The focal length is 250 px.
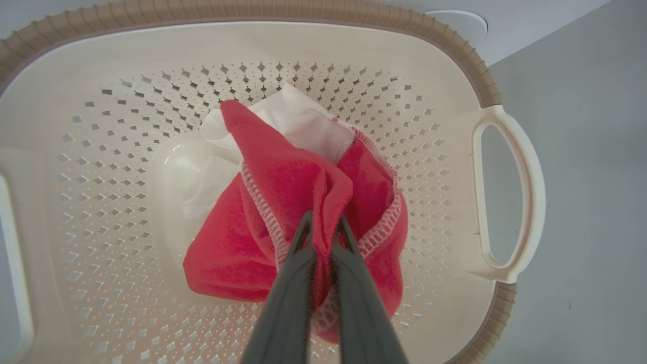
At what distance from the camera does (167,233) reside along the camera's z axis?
0.241 meters

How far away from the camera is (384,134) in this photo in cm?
19.4

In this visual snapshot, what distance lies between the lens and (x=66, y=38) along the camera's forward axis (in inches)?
5.17

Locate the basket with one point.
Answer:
(127, 167)

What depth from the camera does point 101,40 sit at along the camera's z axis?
14.0 cm

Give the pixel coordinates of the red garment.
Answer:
[282,186]

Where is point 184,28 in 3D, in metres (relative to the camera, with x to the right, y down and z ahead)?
(-0.086, -0.104, 0.146)

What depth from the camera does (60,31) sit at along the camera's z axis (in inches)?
4.96

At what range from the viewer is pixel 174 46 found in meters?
0.156

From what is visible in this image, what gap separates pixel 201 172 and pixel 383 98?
18.4 cm

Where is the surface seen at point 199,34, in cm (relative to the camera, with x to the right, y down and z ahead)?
(-7.9, -10.4, 15.2)

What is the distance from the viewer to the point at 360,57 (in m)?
0.167

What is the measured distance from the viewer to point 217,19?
0.474 feet
